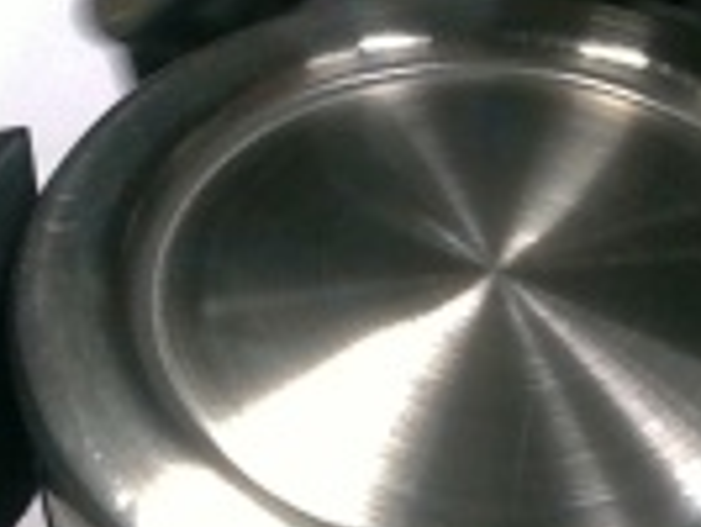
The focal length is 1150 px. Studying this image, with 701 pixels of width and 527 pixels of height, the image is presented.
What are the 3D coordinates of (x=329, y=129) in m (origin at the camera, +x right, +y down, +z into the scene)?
(-0.002, -0.011, 0.094)

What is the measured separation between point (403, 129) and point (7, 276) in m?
0.035

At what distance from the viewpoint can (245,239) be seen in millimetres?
88

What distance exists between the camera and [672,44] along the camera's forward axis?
97 millimetres

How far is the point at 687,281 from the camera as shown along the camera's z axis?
8.3 cm

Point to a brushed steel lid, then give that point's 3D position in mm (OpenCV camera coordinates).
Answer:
[503,334], at (11, 5, 81)

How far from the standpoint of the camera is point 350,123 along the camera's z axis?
0.310ft

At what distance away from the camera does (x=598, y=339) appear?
0.263 ft

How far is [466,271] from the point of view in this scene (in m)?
0.085

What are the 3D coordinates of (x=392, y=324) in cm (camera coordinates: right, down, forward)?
(0.3, 0.4, 8.2)

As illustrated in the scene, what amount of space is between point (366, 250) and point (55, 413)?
0.026 m

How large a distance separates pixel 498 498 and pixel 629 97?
0.038 meters

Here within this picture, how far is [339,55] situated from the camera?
98 millimetres

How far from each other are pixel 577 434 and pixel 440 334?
1.2 cm

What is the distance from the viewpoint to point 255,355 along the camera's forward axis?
0.082 meters
